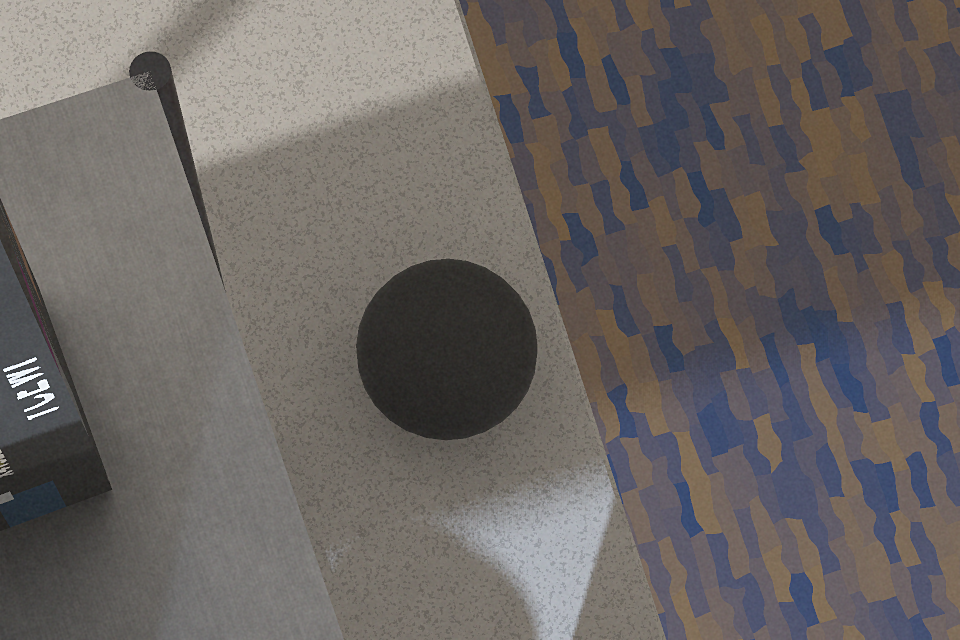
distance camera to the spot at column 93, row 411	0.825 meters
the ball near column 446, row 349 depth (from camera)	1.184 meters
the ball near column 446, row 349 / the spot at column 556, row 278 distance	0.990 meters
